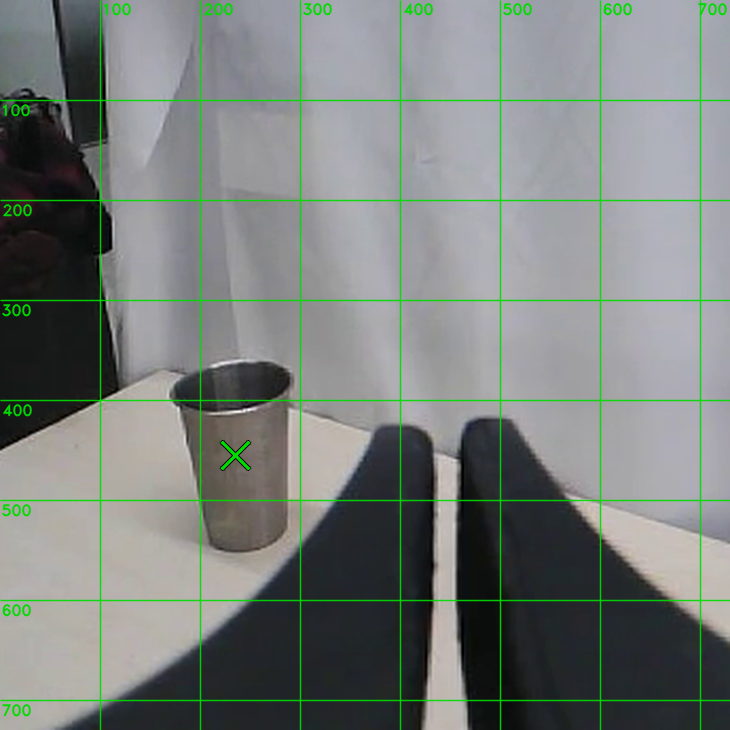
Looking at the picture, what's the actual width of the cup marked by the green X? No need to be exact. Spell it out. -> Seven centimetres
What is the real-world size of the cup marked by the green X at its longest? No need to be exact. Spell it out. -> Fifteen centimetres
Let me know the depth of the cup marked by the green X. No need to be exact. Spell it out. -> Seventy-eight centimetres
